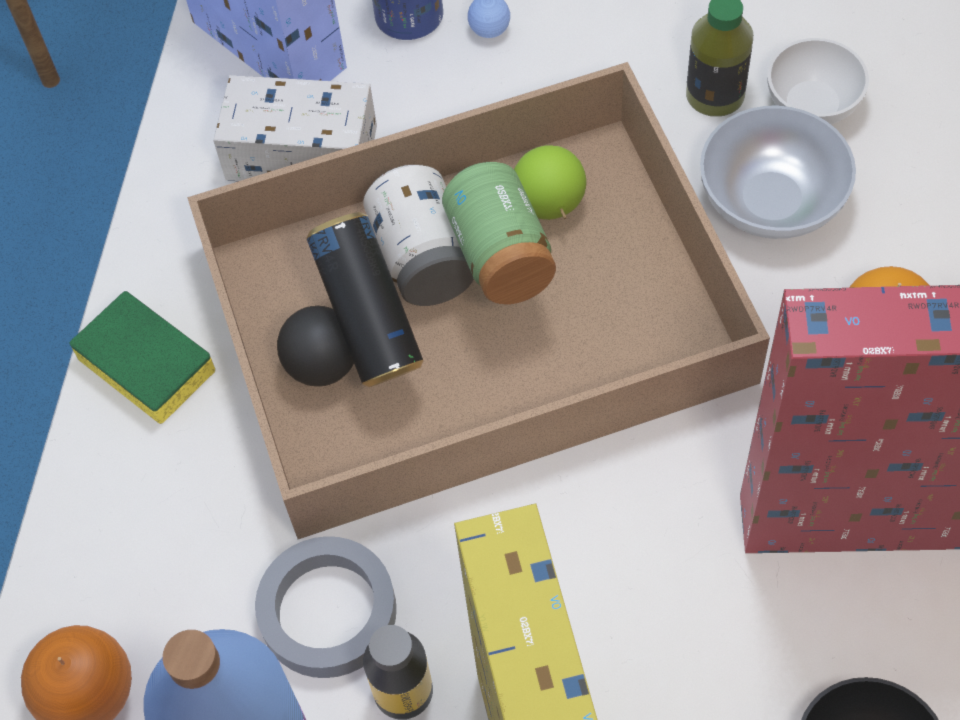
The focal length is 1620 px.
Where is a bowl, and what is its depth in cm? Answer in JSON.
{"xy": [777, 171], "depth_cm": 144.0}
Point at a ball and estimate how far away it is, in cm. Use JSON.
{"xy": [314, 347], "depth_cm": 130.4}
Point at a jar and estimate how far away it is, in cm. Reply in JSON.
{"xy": [417, 235], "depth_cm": 134.0}
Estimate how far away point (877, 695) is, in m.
1.18
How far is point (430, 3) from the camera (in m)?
1.51
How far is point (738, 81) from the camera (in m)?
1.44
